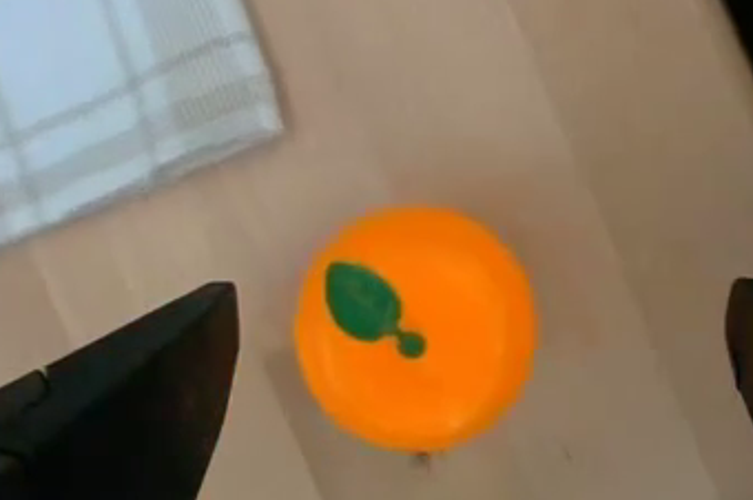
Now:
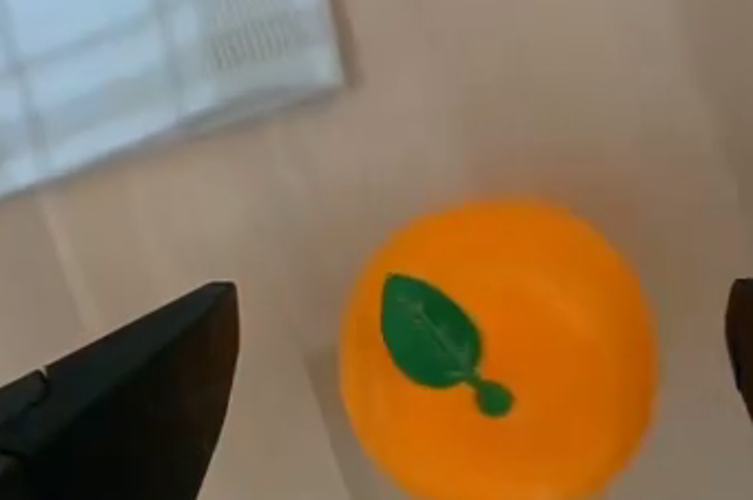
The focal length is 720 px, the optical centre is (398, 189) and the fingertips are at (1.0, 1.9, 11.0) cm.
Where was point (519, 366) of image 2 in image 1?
[429, 320]
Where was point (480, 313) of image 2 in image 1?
[398, 283]
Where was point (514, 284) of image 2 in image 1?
[423, 262]
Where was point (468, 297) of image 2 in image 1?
[389, 272]
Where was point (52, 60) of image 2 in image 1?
[42, 130]
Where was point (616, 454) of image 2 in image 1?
[507, 389]
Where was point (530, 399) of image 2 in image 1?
[438, 344]
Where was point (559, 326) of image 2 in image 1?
[454, 288]
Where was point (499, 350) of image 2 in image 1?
[414, 309]
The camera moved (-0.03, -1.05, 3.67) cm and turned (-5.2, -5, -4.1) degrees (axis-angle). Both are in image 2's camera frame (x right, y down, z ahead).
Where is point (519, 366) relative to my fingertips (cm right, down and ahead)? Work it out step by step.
Match in image 1: (429, 320)
Lens distortion: small
Corrected for the turn = (429, 320) rotated by (5.2, 5, 4.1) degrees = (484, 258)
Shift in y = 258 − 366 = -108 px
Pixels from centre = 258 − 189 = 69 px
Depth = (focal length × move down − pixels from centre × move ahead) ÷ shift = (720 × (-1.05) − 69 × 3.67) ÷ (-108) = (-756 − 253.23) ÷ (-108) = -1009.23 ÷ (-108) = 9.3 cm
Right of the camera = (x − centre x) × depth ÷ focal length = (519 − 398) × 9.3 ÷ 720 = 1.6 cm
Down from the camera = (y − centre y) × depth ÷ focal length = (366 − 189) × 9.3 ÷ 720 = 2.3 cm
Offset = (right, down, depth) − fingertips = (1.6, 2.3, 9.3) − (1.0, 1.9, 11.0) = (0.6, 0.4, -1.7) cm
Between the fingers? yes
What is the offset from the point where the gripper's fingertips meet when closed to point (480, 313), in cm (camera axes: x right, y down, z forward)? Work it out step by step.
Match in image 1: (398, 283)
Lens distortion: small
Corrected for the turn = (398, 283) rotated by (5.2, 5, 4.1) degrees = (456, 219)
Shift in y = 219 − 313 = -94 px
Pixels from centre = 219 − 189 = 30 px
Depth = (focal length × move down − pixels from centre × move ahead) ÷ shift = (720 × (-1.05) − 30 × 3.67) ÷ (-94) = (-756 − 110.1) ÷ (-94) = -866.1 ÷ (-94) = 9.2 cm
Right of the camera = (x − centre x) × depth ÷ focal length = (480 − 398) × 9.2 ÷ 720 = 1.0 cm
Down from the camera = (y − centre y) × depth ÷ focal length = (313 − 189) × 9.2 ÷ 720 = 1.6 cm
Offset = (right, down, depth) − fingertips = (1.0, 1.6, 9.2) − (1.0, 1.9, 11.0) = (0.0, -0.3, -1.8) cm
Between the fingers? yes
